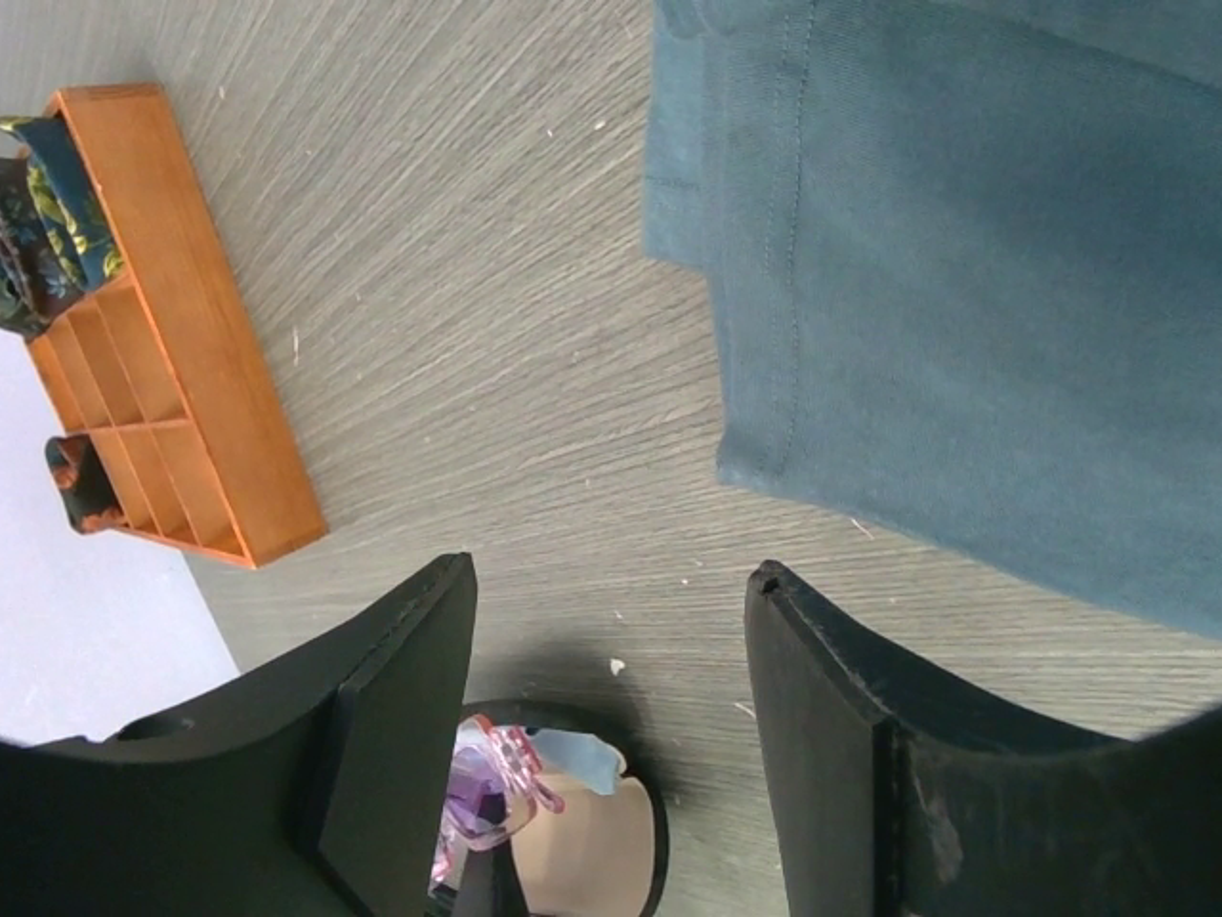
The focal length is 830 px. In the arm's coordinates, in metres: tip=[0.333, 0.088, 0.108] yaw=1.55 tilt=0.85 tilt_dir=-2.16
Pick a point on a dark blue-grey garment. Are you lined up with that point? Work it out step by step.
Dark blue-grey garment: at (1054, 218)
Going straight down, the gripper lands at: (862, 420)
Gap right in the picture ≈ 0.037 m
Gap up in the picture ≈ 0.056 m
Picture right, in the arm's axes = (cos(yaw), sin(yaw)) = (cos(1.55), sin(1.55)) = (0.021, 1.000)
Picture up, in the arm's axes = (-sin(yaw), cos(yaw)) = (-1.000, 0.021)
Move = gap right * picture right + gap up * picture up = 0.037 * (0.021, 1.000) + 0.056 * (-1.000, 0.021) = (-0.055, 0.038) m
Goal = tip + move = (0.333, 0.088) + (-0.055, 0.038) = (0.278, 0.126) m
Length of the move = sqrt((-0.055)^2 + 0.038^2) = 0.067 m
Lined up (within 0.02 m)? 0.067 >= 0.02, so no
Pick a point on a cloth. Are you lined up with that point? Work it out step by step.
Cloth: at (60, 180)
Going straight down, the gripper lands at: (862, 420)
Gap right in the picture ≈ -0.400 m
Gap up in the picture ≈ 0.033 m
Picture right, in the arm's axes = (cos(yaw), sin(yaw)) = (cos(1.55), sin(1.55)) = (0.021, 1.000)
Picture up, in the arm's axes = (-sin(yaw), cos(yaw)) = (-1.000, 0.021)
Move = gap right * picture right + gap up * picture up = -0.400 * (0.021, 1.000) + 0.033 * (-1.000, 0.021) = (-0.041, -0.399) m
Goal = tip + move = (0.333, 0.088) + (-0.041, -0.399) = (0.292, -0.311) m
Length of the move = sqrt((-0.041)^2 + (-0.399)^2) = 0.401 m
Lined up (within 0.02 m)? 0.401 >= 0.02, so no
